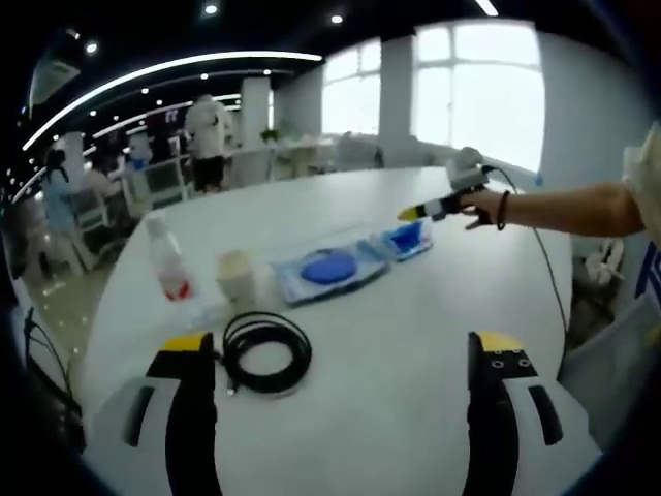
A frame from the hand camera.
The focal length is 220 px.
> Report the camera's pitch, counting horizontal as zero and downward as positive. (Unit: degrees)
31
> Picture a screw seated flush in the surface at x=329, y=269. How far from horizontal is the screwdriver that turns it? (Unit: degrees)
88
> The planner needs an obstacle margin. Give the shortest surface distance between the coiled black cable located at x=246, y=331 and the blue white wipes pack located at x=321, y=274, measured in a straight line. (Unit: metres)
0.03
